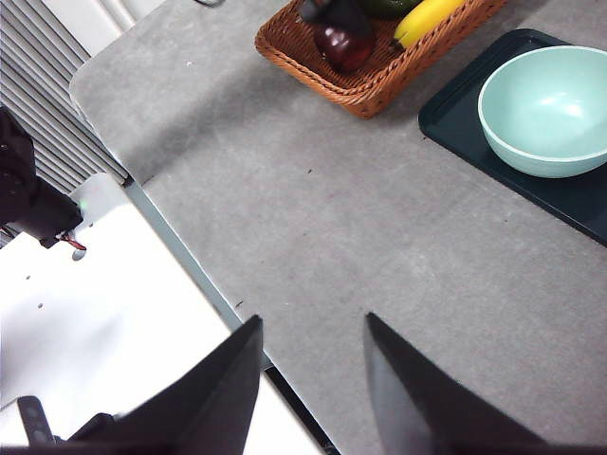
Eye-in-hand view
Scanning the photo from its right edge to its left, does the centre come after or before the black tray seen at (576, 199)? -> after
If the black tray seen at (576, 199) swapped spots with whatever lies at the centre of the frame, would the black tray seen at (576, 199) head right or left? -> left
